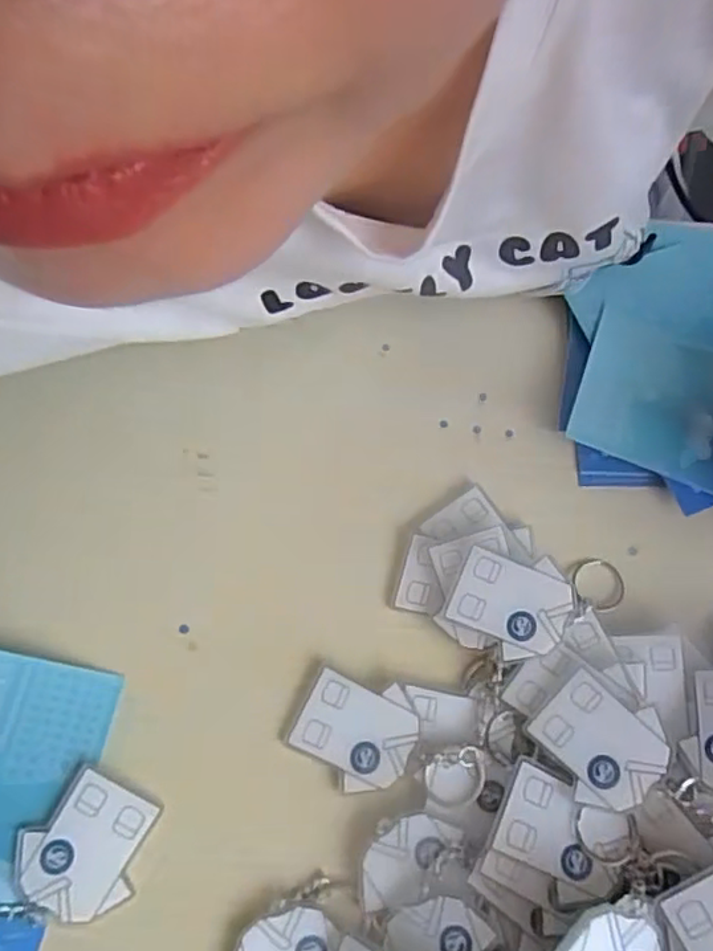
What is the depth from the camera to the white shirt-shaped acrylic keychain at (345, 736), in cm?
31.5
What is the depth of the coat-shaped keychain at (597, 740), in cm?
30.0
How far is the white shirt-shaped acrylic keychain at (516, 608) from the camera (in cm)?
32.4
